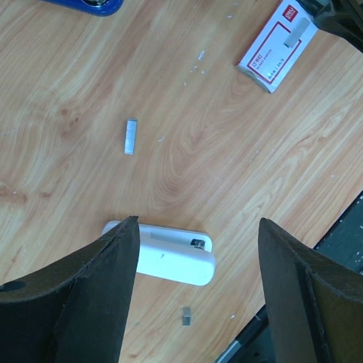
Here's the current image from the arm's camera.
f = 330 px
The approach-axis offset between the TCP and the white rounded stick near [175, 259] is 4.6 centimeters.
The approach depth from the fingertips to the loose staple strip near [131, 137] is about 12.6 centimeters.
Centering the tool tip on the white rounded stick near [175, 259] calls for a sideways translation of 2.0 centimeters left.
